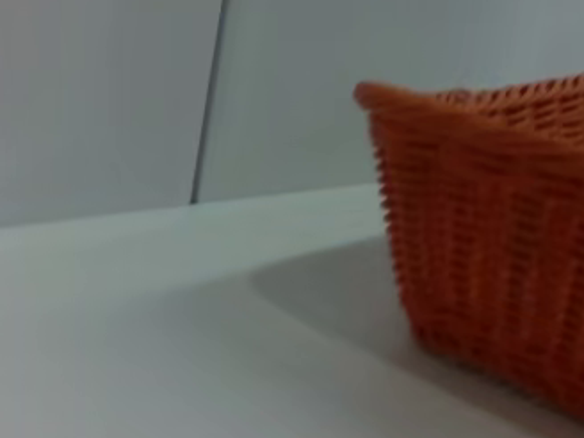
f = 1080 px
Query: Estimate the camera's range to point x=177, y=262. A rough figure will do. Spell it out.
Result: twenty-two inches
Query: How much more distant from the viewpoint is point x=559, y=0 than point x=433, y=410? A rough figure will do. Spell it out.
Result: eleven inches
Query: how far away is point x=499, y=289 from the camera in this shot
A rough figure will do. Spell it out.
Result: nineteen inches
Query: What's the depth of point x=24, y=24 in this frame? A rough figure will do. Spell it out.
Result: twenty inches
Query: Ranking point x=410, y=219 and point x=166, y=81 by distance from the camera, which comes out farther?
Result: point x=166, y=81
